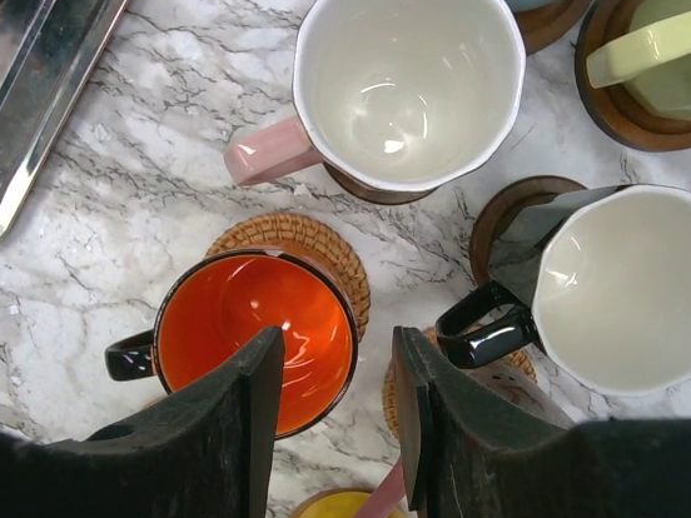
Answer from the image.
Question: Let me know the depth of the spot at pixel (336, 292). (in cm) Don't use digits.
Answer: Twenty-one centimetres

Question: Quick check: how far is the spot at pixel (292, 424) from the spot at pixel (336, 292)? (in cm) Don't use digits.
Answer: Six centimetres

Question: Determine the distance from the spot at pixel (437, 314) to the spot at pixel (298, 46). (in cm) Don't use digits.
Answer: Nineteen centimetres

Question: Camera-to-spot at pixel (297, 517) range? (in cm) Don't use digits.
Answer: Thirty-two centimetres

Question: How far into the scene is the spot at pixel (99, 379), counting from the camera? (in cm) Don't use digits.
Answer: Thirty-one centimetres

